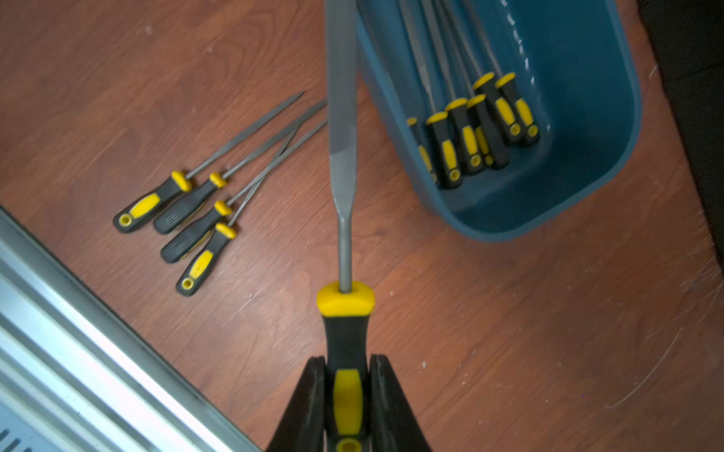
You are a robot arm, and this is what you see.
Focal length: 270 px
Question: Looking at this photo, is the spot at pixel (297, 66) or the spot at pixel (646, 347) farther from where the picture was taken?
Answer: I'd go with the spot at pixel (646, 347).

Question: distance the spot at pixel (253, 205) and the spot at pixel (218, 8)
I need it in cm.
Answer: Around 14.3 cm.

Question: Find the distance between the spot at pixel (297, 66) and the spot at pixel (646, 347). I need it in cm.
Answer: About 46.3 cm, straight-line.

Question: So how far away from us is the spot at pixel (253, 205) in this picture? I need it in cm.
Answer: It's roughly 22.1 cm from the lens.

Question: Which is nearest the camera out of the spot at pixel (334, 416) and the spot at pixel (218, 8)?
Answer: The spot at pixel (334, 416), it seems.

